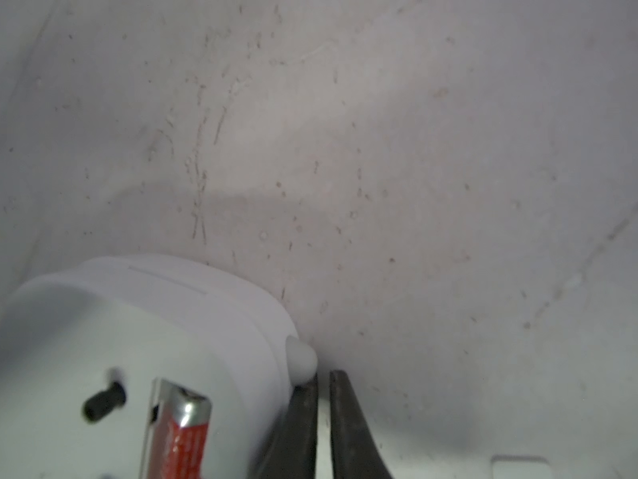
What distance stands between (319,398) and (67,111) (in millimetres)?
156

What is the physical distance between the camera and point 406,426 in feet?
0.31

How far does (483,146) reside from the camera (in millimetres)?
82

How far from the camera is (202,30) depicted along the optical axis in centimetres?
10.0

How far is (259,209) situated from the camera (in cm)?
10.1

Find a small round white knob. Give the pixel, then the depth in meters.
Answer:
[301,358], 0.090 meters

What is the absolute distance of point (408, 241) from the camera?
90 mm

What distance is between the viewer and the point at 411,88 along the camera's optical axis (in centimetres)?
8.6

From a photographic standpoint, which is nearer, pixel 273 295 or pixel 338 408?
pixel 338 408

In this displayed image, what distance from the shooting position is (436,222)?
0.09 m

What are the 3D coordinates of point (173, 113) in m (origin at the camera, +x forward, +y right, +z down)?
(0.106, -0.058, -0.047)

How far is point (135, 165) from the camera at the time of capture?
0.367 feet

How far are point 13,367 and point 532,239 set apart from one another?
0.514 ft

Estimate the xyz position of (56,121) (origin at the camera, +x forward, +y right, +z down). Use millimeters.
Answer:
(120, -118, -49)

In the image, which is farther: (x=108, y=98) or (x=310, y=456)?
(x=108, y=98)

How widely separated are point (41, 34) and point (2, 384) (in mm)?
134

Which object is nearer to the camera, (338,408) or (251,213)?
(338,408)

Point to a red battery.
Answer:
(183, 440)

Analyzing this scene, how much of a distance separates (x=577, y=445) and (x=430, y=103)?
0.11 metres
